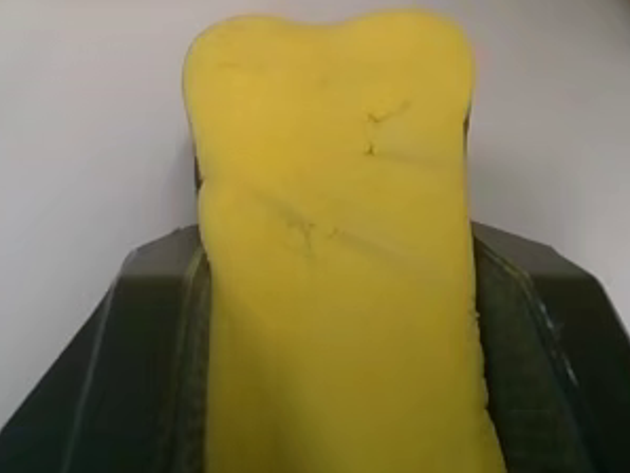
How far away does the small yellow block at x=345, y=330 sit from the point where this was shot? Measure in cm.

7.9 centimeters.

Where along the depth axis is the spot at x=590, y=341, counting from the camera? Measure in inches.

2.7 inches.

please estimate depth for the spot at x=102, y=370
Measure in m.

0.065 meters.

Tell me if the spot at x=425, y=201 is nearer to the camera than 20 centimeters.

Yes.

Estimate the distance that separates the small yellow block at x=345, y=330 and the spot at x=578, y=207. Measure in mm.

56 millimeters.

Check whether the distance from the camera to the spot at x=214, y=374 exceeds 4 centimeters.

Yes.

